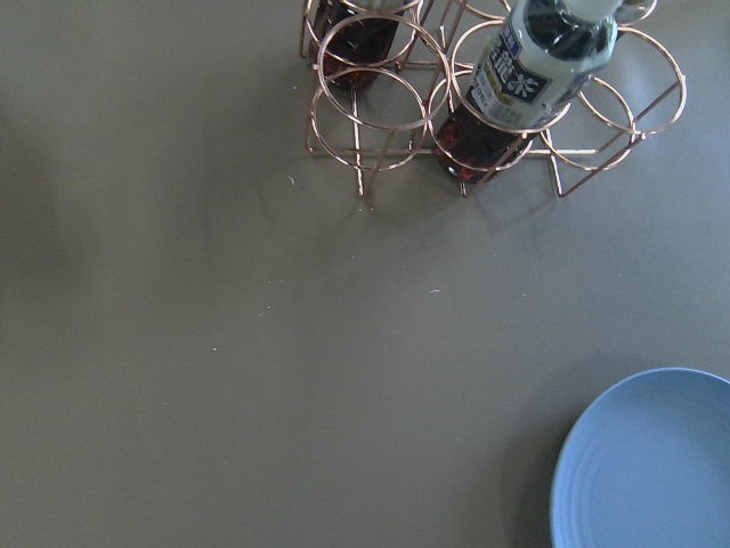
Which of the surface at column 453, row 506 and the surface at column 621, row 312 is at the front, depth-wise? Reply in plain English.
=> Comparing how far the surface at column 453, row 506 and the surface at column 621, row 312 are from the camera, the nearer is the surface at column 453, row 506.
